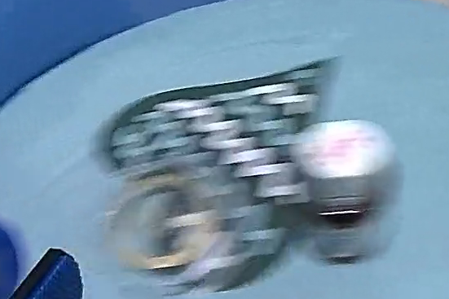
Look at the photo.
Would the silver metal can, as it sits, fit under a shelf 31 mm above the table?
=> no
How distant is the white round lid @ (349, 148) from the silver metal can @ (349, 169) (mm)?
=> 10
